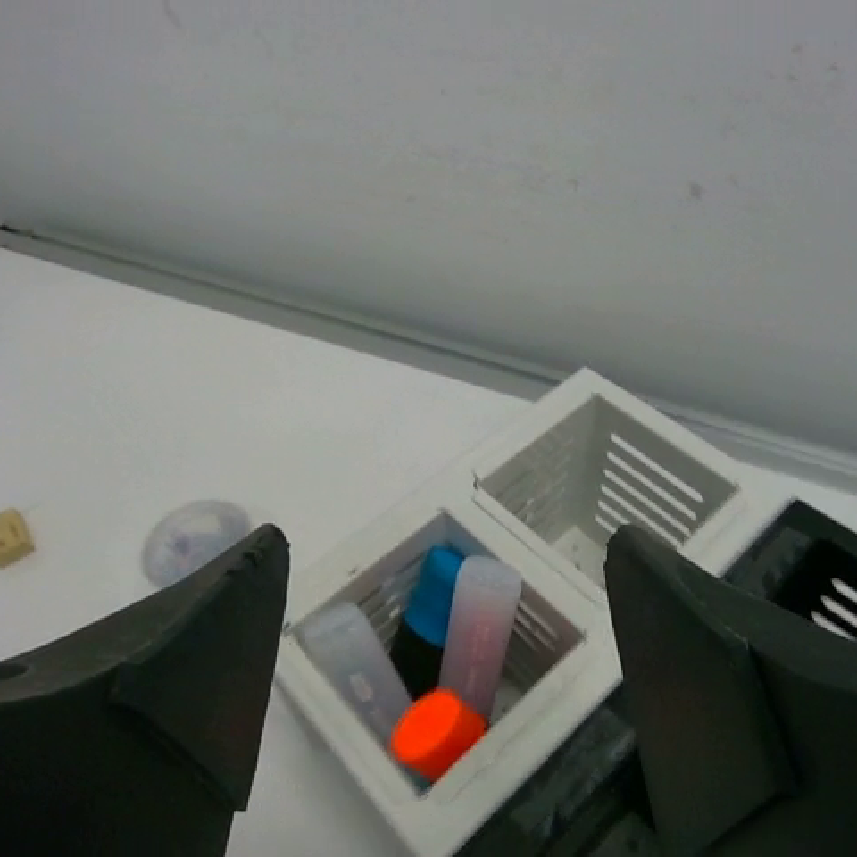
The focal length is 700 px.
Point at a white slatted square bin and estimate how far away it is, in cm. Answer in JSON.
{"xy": [648, 468], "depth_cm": 31.2}
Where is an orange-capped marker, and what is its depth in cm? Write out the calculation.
Location: (440, 729)
Endpoints: (401, 765), (464, 702)
Apparent size = sqrt((464 - 401)**2 + (765 - 702)**2) = 89 px
True size ~ 2.7 cm
Depth = focal length * true size / apparent size = 700 * 2.7 / 89 = 21.2 cm
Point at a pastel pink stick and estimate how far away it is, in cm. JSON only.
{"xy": [484, 622], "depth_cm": 25.2}
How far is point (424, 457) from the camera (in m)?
0.461
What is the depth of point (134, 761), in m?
0.076
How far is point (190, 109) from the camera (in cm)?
55.7
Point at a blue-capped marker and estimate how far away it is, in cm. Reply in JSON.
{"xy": [440, 581], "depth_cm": 27.5}
